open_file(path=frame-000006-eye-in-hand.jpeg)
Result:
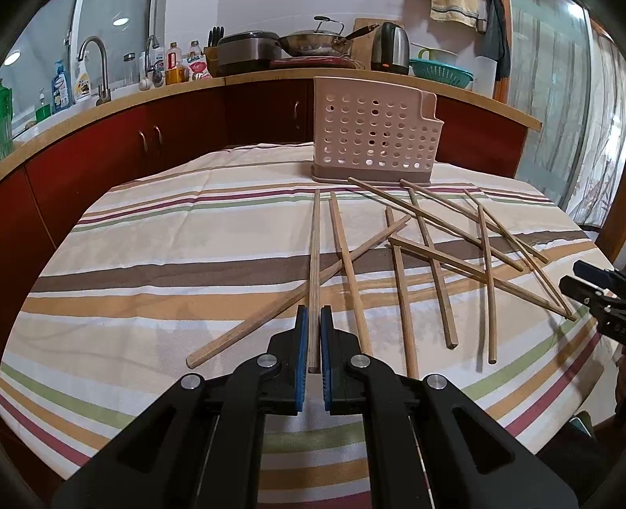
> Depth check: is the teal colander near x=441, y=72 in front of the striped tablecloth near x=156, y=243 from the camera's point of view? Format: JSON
{"value": false}
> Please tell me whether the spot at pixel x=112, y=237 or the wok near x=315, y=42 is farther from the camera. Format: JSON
{"value": "wok near x=315, y=42"}
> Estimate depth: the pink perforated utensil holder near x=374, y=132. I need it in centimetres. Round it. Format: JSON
{"value_cm": 28}
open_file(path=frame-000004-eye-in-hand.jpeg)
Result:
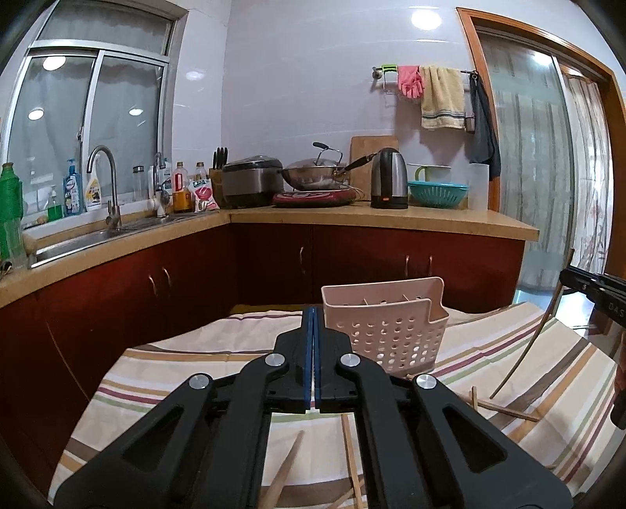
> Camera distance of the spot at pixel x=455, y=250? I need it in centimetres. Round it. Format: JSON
{"value_cm": 64}
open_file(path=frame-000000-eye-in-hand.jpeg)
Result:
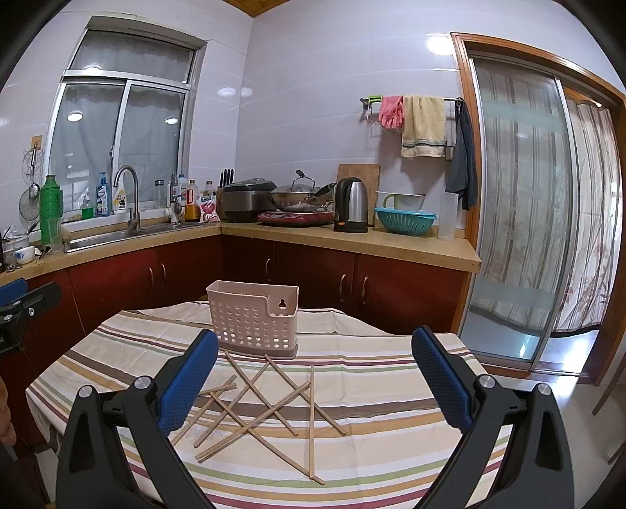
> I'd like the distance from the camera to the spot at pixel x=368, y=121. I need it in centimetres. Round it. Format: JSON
{"value_cm": 120}
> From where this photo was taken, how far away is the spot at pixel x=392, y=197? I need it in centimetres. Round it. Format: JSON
{"value_cm": 107}
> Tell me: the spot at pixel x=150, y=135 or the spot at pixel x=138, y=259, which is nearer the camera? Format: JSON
{"value": "spot at pixel x=138, y=259"}
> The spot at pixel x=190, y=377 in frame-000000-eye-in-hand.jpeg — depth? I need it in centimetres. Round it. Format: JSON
{"value_cm": 8}
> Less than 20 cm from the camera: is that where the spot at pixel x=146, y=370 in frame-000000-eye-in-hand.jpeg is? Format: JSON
{"value": false}
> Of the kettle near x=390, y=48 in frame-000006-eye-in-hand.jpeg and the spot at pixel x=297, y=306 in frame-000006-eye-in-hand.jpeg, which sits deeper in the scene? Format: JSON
{"value": "kettle near x=390, y=48 in frame-000006-eye-in-hand.jpeg"}
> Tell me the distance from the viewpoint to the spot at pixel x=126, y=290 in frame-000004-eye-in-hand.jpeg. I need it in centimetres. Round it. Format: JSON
{"value_cm": 52}
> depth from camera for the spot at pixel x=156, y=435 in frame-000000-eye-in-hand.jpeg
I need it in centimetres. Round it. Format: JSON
{"value_cm": 4}
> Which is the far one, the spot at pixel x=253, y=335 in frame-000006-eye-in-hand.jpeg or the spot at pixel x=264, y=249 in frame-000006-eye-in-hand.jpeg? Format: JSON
{"value": "spot at pixel x=264, y=249 in frame-000006-eye-in-hand.jpeg"}
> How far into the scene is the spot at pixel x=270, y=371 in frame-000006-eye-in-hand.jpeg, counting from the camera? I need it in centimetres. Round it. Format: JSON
{"value_cm": 7}
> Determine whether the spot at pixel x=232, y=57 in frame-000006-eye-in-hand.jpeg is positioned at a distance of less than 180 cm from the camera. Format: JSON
{"value": true}
